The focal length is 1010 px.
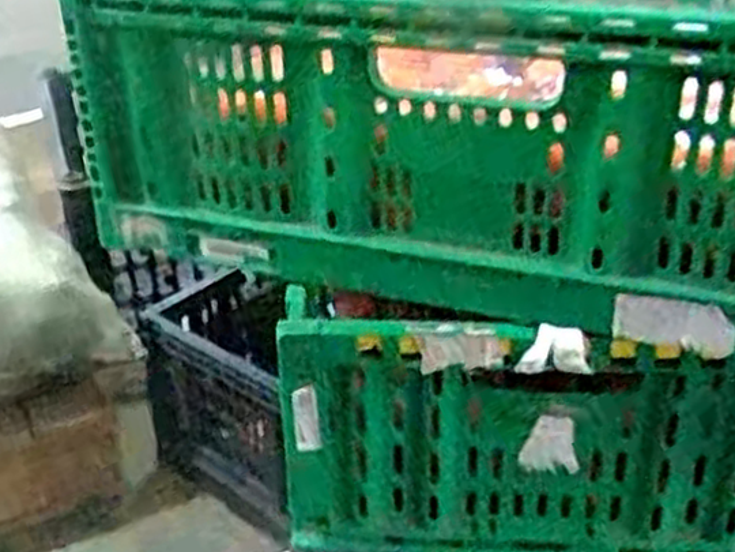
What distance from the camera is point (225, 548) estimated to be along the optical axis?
1.060 metres

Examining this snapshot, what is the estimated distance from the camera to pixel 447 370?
68.5cm

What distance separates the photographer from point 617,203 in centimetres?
62.2

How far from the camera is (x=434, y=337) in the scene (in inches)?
26.38

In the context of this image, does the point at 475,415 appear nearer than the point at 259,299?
Yes

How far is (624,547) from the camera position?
758 millimetres

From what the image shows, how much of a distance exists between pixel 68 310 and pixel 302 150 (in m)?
0.487

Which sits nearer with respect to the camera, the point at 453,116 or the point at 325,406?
the point at 453,116

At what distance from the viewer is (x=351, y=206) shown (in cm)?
68.9

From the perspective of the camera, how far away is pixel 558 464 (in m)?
0.738

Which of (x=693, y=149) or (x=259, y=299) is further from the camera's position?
(x=259, y=299)

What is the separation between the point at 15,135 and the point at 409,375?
856 mm

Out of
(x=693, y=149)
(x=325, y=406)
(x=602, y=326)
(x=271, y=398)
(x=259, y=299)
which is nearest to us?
(x=693, y=149)

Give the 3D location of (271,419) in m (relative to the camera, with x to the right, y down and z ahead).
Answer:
(-0.097, 0.144, 1.012)

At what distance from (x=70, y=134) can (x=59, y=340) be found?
478 millimetres

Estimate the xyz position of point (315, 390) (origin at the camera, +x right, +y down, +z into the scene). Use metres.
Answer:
(-0.037, 0.080, 0.707)

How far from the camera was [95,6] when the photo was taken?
0.681 metres

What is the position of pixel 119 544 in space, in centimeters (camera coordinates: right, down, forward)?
(-26.2, 28.2, 104.3)

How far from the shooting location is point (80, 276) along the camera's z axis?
1.109m

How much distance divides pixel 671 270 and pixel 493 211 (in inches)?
4.49

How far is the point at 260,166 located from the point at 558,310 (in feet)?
0.735

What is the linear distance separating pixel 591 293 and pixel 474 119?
0.433 ft

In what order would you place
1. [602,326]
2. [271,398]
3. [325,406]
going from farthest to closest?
[271,398] > [325,406] > [602,326]
